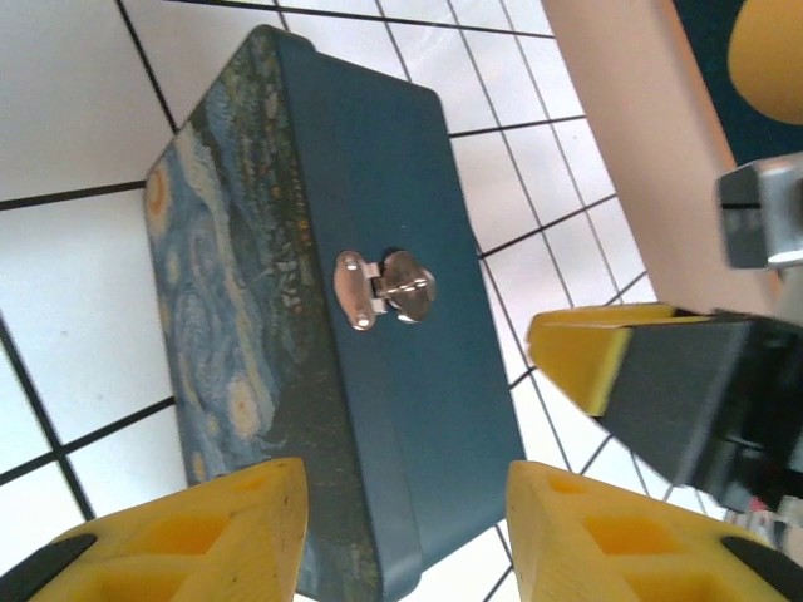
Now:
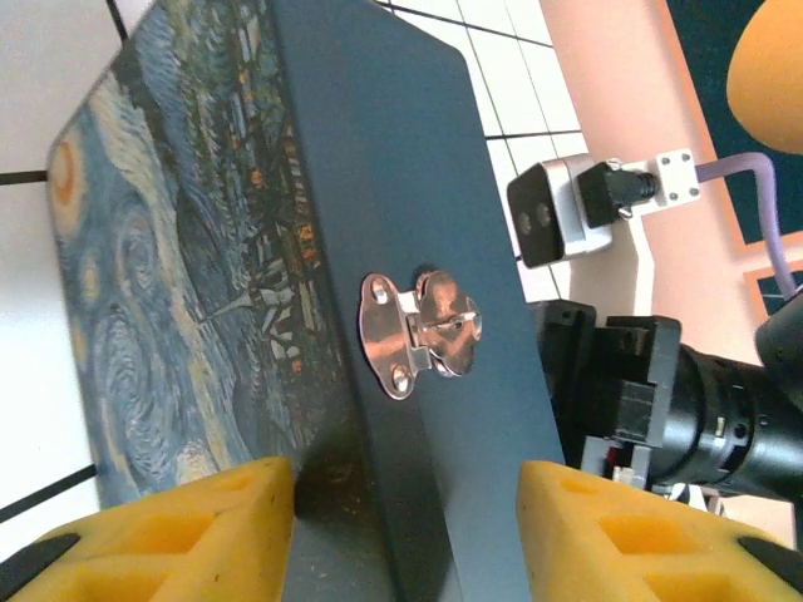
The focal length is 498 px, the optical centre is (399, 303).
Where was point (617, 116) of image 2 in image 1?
[624, 97]
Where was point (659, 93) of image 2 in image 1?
[662, 73]
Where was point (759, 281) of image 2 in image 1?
hidden
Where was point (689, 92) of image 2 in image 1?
[691, 69]
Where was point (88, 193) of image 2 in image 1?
[168, 204]
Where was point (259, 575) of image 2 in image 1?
on the gripper
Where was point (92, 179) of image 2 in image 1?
[170, 194]
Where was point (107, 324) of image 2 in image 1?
[184, 297]
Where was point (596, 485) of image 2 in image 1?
on the gripper
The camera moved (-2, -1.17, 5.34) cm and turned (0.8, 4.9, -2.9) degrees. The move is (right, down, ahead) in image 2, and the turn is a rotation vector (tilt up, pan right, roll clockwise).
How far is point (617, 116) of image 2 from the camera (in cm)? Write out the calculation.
In image 1: (624, 97)
Lens distortion: small
Corrected for the turn = (624, 97) rotated by (-0.8, -4.9, 2.9) degrees = (583, 122)
Parallax in x = 583 - 617 = -34 px
Pixels from centre = 583 - 399 = 184 px
Depth = (focal length * move right - pixels from centre * move ahead) / parallax = (498 * (-2) - 184 * 5.34) / (-34) = (-996 - 982.56) / (-34) = -1978.56 / (-34) = 58.2 cm
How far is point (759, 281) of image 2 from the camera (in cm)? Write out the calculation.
In image 1: hidden, so can't triangulate
Estimated depth: about 55.1 cm
